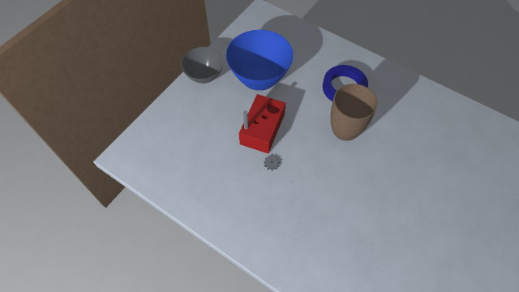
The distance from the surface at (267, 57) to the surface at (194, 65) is 0.197 m.
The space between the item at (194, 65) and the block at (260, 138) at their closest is 0.118 m.
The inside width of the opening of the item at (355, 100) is 0.092 m.
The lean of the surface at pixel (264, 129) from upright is 90 degrees.
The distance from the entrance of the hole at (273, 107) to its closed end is 0.018 m.
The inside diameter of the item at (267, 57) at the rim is 0.165 m.
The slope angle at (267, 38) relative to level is 71 degrees.
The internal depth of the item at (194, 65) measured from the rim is 0.048 m.
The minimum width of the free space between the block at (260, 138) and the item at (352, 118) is 0.109 m.
